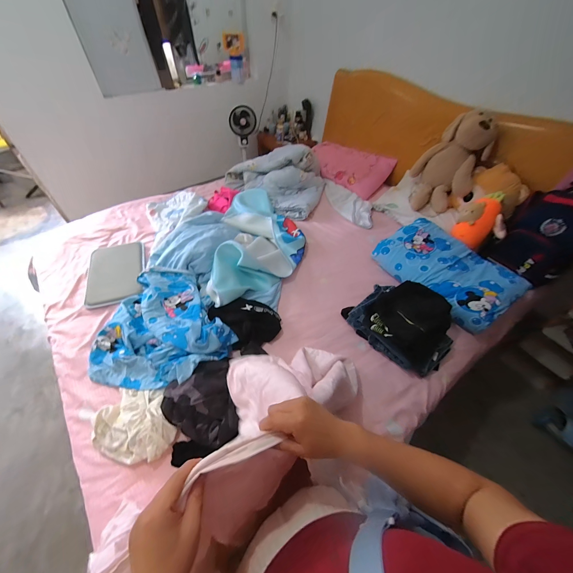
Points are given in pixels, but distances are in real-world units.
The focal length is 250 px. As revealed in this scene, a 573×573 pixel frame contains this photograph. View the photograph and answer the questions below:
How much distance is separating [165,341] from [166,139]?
194.6 cm

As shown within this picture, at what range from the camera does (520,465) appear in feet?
4.875

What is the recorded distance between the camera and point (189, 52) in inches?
74.35

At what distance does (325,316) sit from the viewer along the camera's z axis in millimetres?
1084

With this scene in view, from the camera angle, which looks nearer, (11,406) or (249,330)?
(249,330)

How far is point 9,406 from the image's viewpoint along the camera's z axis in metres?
1.390

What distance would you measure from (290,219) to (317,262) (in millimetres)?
331

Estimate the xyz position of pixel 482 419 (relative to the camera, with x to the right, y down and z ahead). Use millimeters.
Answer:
(1246, 850, 1623)

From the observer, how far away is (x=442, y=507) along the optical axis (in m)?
0.322

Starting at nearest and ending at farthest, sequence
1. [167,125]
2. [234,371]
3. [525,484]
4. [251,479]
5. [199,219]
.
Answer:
1. [251,479]
2. [234,371]
3. [199,219]
4. [525,484]
5. [167,125]

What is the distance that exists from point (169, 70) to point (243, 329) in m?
2.138

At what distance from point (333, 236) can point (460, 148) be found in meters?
0.763

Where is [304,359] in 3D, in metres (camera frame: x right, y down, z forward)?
(0.059, 0.240, 0.832)

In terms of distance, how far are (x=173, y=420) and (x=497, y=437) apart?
1.909m

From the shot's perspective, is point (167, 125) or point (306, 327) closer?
point (306, 327)

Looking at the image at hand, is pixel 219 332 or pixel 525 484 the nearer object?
pixel 219 332

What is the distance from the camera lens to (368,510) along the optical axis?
36.8cm

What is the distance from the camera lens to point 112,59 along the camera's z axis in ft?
5.418

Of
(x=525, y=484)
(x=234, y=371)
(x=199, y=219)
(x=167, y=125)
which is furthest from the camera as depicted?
(x=167, y=125)

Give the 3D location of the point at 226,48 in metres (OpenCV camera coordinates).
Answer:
(-0.480, -1.890, 2.010)

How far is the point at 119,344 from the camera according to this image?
2.970 feet

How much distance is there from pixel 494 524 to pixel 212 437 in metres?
0.661

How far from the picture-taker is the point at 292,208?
1527mm
